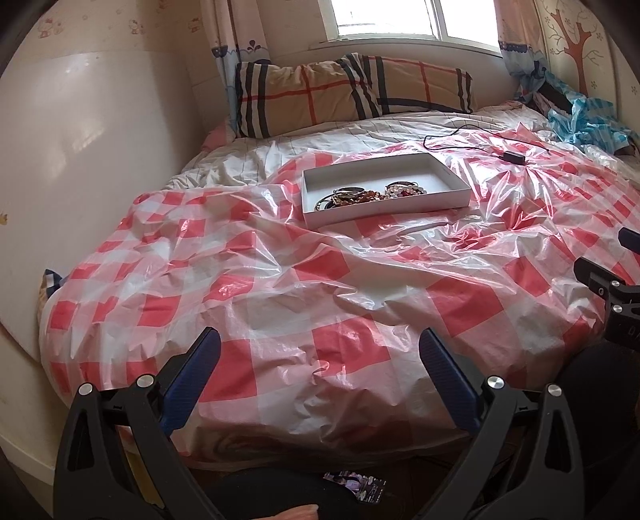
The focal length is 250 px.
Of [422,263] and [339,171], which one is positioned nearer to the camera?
[422,263]

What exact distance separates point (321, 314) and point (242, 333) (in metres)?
0.076

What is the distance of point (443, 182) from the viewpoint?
0.436 meters

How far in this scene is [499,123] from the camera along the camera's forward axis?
2.318 feet

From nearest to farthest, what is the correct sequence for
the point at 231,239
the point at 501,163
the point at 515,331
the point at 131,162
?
the point at 515,331 → the point at 231,239 → the point at 501,163 → the point at 131,162

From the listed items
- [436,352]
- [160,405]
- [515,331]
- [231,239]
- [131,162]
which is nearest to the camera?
[160,405]

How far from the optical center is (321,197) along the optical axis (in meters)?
0.466

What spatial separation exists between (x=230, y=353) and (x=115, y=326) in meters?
0.182

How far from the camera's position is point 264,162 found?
0.701 meters

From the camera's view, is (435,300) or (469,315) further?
(435,300)

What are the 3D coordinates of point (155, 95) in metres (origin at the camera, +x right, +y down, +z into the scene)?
(-0.691, -0.699, 0.696)

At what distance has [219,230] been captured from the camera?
16.39 inches

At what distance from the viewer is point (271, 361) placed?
195mm

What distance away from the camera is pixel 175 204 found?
56.0 cm

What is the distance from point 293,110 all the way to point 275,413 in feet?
3.491

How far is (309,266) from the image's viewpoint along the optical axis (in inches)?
10.92

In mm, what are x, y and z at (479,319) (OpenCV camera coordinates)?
(135, 49, 169)

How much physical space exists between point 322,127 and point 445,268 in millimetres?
919

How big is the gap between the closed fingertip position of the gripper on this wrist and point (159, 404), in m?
0.090

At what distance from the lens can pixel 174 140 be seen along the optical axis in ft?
2.856

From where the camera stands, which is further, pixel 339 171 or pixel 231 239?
pixel 339 171

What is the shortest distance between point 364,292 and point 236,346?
0.132 m

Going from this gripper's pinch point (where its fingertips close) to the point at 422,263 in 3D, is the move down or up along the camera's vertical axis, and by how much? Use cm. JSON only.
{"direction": "up", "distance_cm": 3.1}

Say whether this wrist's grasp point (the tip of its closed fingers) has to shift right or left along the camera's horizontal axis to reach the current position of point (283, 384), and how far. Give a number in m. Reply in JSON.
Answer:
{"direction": "left", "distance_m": 0.027}

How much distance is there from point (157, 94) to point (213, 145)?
38.4 cm

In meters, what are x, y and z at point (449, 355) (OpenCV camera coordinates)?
(0.053, 0.038, 0.085)

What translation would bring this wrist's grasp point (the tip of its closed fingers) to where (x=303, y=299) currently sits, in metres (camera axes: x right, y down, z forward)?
(-0.014, 0.003, 0.107)
